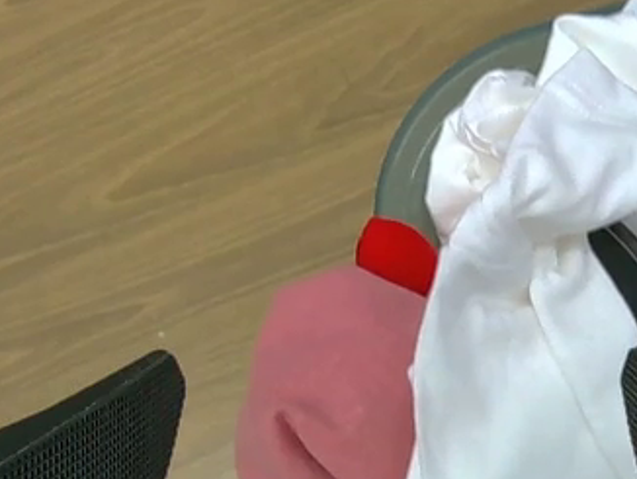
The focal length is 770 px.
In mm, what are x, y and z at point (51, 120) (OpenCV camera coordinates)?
(-161, -72, 496)

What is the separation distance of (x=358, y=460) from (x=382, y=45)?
254 mm

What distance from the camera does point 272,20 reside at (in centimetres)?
45.4

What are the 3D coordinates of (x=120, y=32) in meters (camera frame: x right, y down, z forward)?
(-0.120, -0.127, 0.497)

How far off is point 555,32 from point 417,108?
6.9 cm

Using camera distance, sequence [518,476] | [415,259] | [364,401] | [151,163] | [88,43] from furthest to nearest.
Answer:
[88,43] → [151,163] → [415,259] → [364,401] → [518,476]

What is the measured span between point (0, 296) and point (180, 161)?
132 millimetres

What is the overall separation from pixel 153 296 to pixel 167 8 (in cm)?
18.1

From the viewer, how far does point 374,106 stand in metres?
0.410

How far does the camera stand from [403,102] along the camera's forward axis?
404 millimetres

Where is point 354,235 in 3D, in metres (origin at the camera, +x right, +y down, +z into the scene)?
(0.019, -0.002, 0.392)

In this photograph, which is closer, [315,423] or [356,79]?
[315,423]

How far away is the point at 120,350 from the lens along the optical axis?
42.7cm

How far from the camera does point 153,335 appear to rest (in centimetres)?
42.1

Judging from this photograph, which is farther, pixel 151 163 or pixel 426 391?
pixel 151 163

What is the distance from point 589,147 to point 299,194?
0.735 feet

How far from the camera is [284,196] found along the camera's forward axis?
1.362 ft

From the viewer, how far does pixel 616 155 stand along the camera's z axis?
20.3cm

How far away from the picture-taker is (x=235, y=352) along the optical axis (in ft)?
1.309

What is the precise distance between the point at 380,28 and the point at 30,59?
9.27 inches

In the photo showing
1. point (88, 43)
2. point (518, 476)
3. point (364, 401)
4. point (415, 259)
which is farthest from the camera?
point (88, 43)

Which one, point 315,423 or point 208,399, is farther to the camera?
point 208,399

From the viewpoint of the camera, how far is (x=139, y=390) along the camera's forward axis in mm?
135
